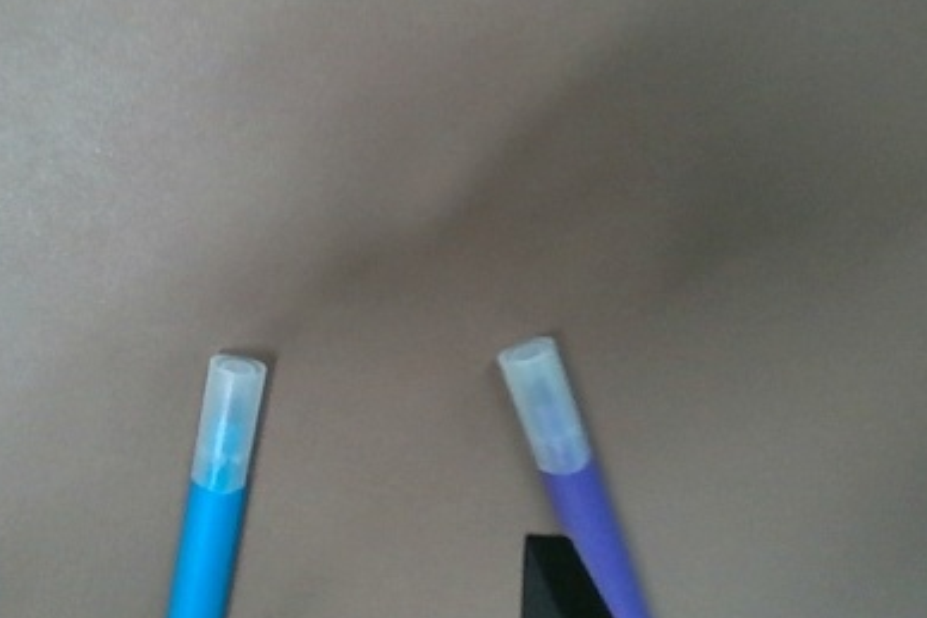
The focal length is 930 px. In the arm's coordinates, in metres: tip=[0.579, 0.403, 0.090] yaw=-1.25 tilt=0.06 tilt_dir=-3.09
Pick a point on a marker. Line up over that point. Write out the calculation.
Marker: pixel (235, 378)
Where the gripper would land: (291, 376)
Error right in the image: about -0.015 m
Error up in the image: about 0.003 m
Image right, in the arm's axes = (cos(yaw), sin(yaw)) = (cos(-1.25), sin(-1.25)) = (0.315, -0.949)
Image up, in the arm's axes = (-sin(yaw), cos(yaw)) = (0.949, 0.315)
Move = error right * image right + error up * image up = -0.015 * (0.315, -0.949) + 0.003 * (0.949, 0.315) = (-0.002, 0.015) m
New position = tip + move = (0.579, 0.403) + (-0.002, 0.015) = (0.577, 0.418) m
Distance to move = sqrt((-0.002)^2 + 0.015^2) = 0.015 m
Lined up to begin with (within 0.02 m)? 0.015 < 0.02, so yes
